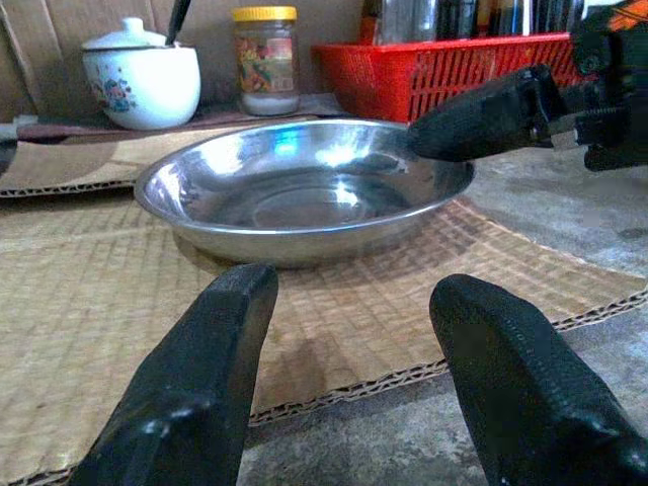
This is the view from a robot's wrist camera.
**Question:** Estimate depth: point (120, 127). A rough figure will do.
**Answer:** Roughly 45 centimetres.

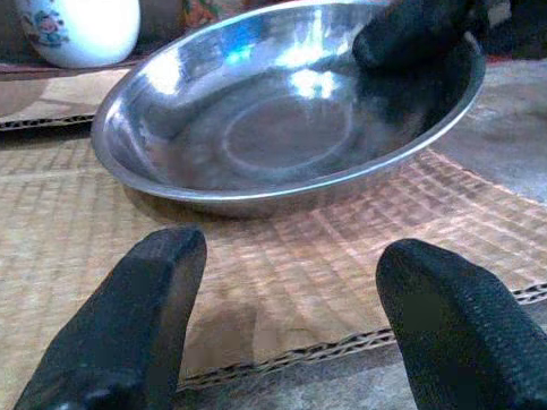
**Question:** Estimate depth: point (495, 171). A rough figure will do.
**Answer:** Roughly 21 centimetres.

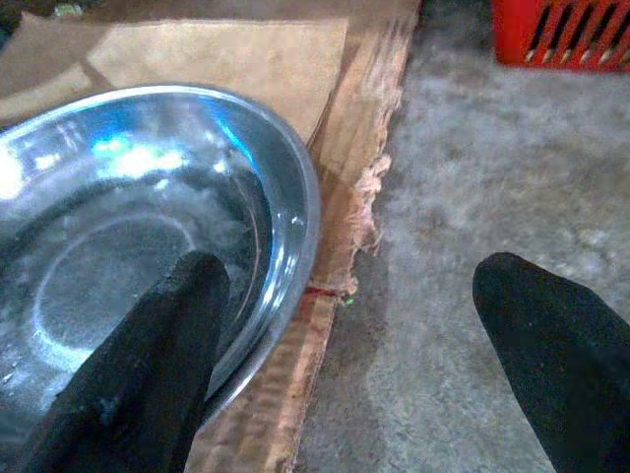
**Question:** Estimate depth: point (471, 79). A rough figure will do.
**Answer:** Roughly 22 centimetres.

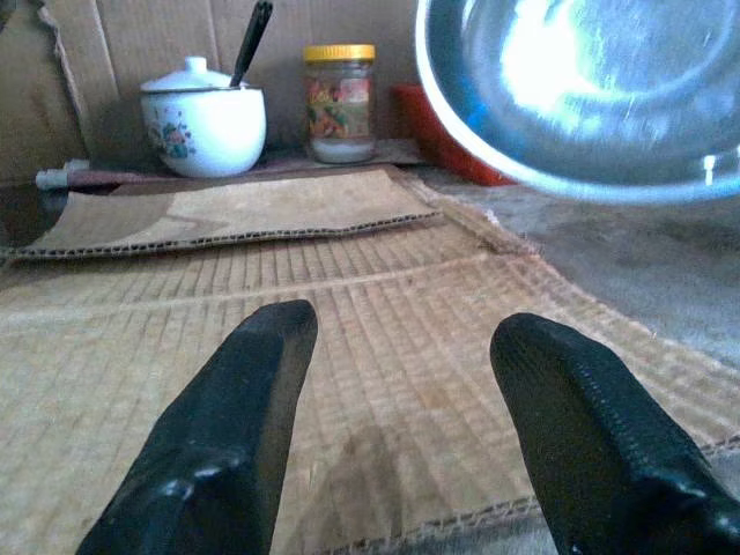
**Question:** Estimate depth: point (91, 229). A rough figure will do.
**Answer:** Roughly 29 centimetres.

